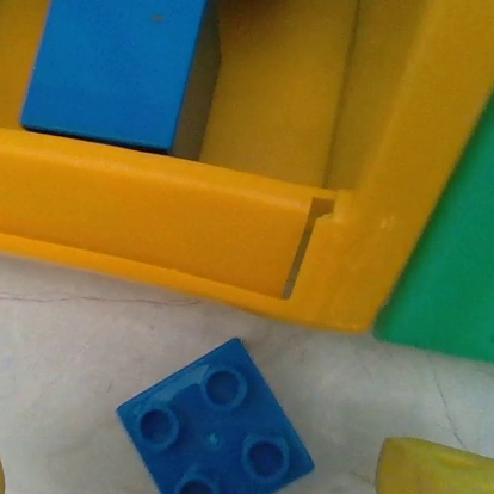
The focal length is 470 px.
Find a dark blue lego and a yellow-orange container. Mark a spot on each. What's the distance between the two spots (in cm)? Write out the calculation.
Dark blue lego: pixel (218, 446), depth ≈ 9.8 cm
Yellow-orange container: pixel (322, 155), depth ≈ 11.5 cm
Offset across the image ≈ 7.1 cm
Depth offset = 11.5 − 9.8 = 1.7 cm
Total distance = √(offset across the image² + depth offset²) = √(7.1² + 1.7²) = 7.3 cm
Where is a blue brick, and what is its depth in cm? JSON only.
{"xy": [127, 70], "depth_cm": 9.0}
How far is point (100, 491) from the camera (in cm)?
12.0
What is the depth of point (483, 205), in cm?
6.1
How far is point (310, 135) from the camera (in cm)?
11.7
